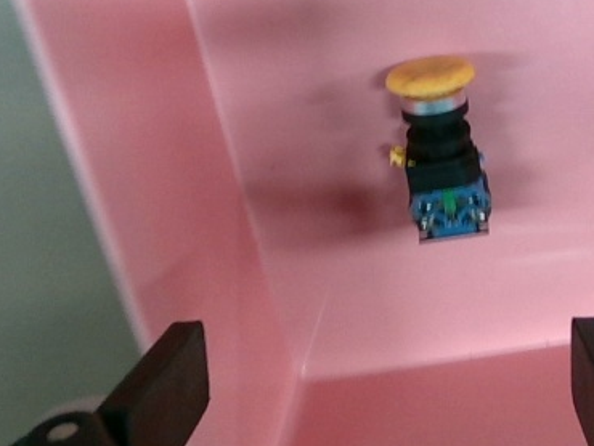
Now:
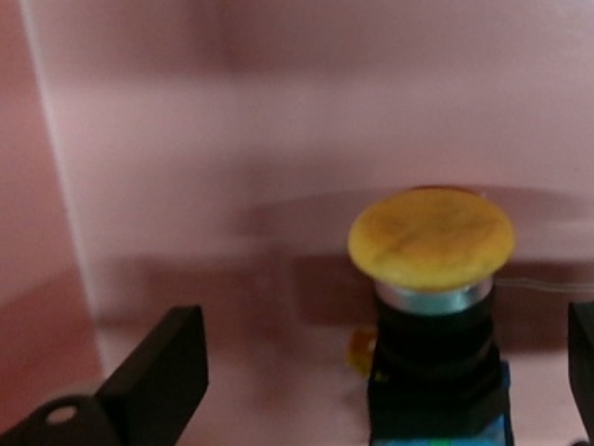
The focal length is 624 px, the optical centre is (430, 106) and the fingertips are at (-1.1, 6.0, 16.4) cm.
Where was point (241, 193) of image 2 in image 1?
[321, 78]
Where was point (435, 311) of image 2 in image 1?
[437, 111]
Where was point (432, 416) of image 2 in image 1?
[442, 180]
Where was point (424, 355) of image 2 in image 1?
[434, 145]
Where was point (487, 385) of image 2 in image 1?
[470, 158]
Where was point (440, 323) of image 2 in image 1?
[441, 118]
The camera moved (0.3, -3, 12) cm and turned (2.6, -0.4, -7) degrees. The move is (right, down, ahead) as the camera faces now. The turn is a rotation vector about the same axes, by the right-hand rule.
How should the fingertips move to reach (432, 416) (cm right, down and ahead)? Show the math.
Match in image 1: (442, 180)
Lens distortion: small
With the camera's turn undone = (442, 180) rotated by (-2.6, 0.4, 7) degrees = (436, 210)
Disparity in y = 210 − 416 = -206 px
Pixels from centre = 210 − 106 = 104 px
Depth = (focal length × move down − pixels from centre × move ahead) ÷ disparity = (624 × (-3) − 104 × 12) ÷ (-206) = (-1872 − 1248) ÷ (-206) = -3120 ÷ (-206) = 15.1 cm
Right of the camera = (x − centre x) × depth ÷ focal length = (432 − 430) × 15.1 ÷ 624 = 0.0 cm
Down from the camera = (y − centre y) × depth ÷ focal length = (416 − 106) × 15.1 ÷ 624 = 7.5 cm
From the fingertips = (right, down, depth) − fingertips = (0.0, 7.5, 15.1) − (-1.1, 6.0, 16.4) = (1.1, 1.5, -1.3) cm
Between the fingers? maybe
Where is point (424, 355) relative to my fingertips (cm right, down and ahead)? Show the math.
Match in image 1: (434, 145)
Lens distortion: small
With the camera's turn undone = (434, 145) rotated by (-2.6, 0.4, 7) degrees = (432, 174)
Disparity in y = 174 − 355 = -181 px
Pixels from centre = 174 − 106 = 68 px
Depth = (focal length × move down − pixels from centre × move ahead) ÷ disparity = (624 × (-3) − 68 × 12) ÷ (-181) = (-1872 − 816) ÷ (-181) = -2688 ÷ (-181) = 14.9 cm
Right of the camera = (x − centre x) × depth ÷ focal length = (424 − 430) × 14.9 ÷ 624 = -0.1 cm
Down from the camera = (y − centre y) × depth ÷ focal length = (355 − 106) × 14.9 ÷ 624 = 5.9 cm
From the fingertips = (right, down, depth) − fingertips = (-0.1, 5.9, 14.9) − (-1.1, 6.0, 16.4) = (1.0, -0.1, -1.5) cm
Between the fingers? yes
